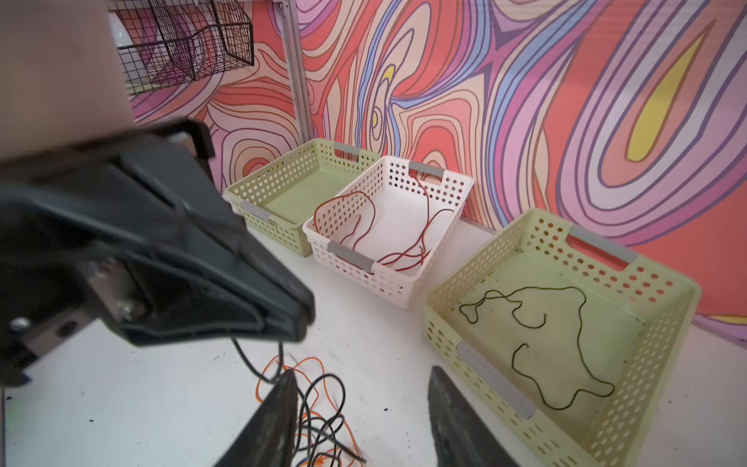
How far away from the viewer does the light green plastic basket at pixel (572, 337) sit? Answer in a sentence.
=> Judging by eye, the light green plastic basket at pixel (572, 337) is 36.5 cm from the camera.
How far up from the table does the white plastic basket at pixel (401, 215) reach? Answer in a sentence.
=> The white plastic basket at pixel (401, 215) stands 8.4 cm high.
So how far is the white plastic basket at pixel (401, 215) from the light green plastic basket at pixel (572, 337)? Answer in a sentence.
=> The light green plastic basket at pixel (572, 337) lies at a distance from the white plastic basket at pixel (401, 215) of about 34.2 cm.
